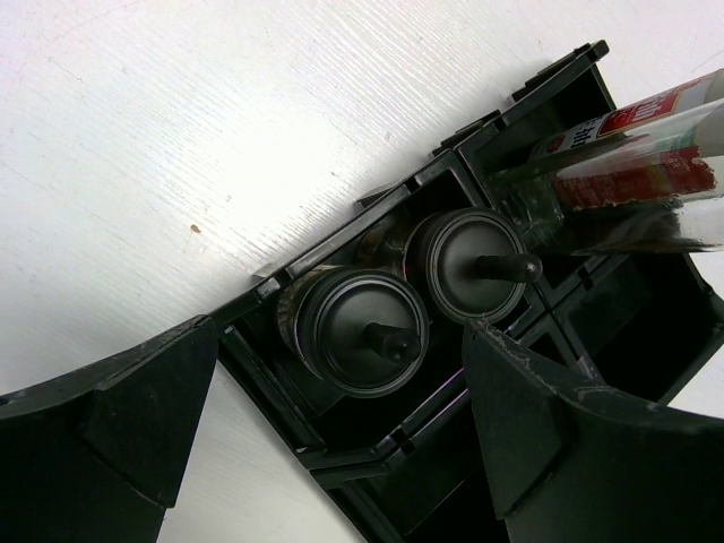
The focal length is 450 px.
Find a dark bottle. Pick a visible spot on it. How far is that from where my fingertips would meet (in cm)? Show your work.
Where the fingertips would meet: pixel (337, 325), depth: about 14.9 cm
Dark bottle: pixel (355, 322), depth: about 20.7 cm
Ahead = object depth - fingertip depth = 20.7 - 14.9 = 5.8 cm
Right of the fingertips: about 0.6 cm
Down from the fingertips: about 0.5 cm
Distance = sqrt(ahead^2 + right^2 + down^2) = sqrt(5.8^2 + 0.6^2 + 0.5^2) = 5.9 cm
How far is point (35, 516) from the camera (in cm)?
6.9
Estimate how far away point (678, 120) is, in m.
0.227
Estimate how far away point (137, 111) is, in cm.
27.5
